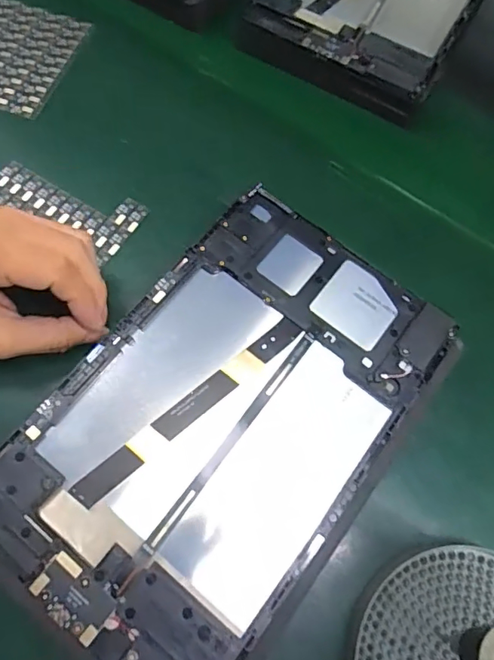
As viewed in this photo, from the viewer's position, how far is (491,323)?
314 millimetres

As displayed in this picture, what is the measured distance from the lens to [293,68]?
0.367 metres

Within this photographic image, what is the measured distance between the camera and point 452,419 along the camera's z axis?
0.997 ft

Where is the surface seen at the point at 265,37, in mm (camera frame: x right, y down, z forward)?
(13, -217, 362)

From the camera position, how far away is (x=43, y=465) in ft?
0.803

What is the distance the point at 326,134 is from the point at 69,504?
0.953ft

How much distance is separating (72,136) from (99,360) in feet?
0.587

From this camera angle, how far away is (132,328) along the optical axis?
0.880ft

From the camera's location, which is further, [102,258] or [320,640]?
[102,258]

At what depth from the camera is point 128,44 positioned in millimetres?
362

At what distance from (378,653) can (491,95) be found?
1.308 feet

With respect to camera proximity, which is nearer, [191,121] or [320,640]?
[320,640]

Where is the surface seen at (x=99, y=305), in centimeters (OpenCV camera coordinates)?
(-7.9, -1.4, 26.5)

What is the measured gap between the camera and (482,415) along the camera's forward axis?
1.003 ft

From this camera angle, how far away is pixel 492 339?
1.026ft

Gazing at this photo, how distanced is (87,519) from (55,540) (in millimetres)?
16

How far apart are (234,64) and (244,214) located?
158 mm

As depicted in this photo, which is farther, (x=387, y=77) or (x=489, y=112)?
(x=489, y=112)

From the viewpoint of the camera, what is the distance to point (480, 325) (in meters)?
0.314

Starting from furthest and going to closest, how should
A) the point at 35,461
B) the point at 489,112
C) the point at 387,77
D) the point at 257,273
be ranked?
1. the point at 489,112
2. the point at 387,77
3. the point at 257,273
4. the point at 35,461

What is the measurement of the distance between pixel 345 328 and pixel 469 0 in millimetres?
306

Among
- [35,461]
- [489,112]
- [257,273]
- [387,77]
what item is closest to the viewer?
[35,461]

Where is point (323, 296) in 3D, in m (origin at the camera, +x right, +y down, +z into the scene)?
(0.043, -0.020, 0.284)
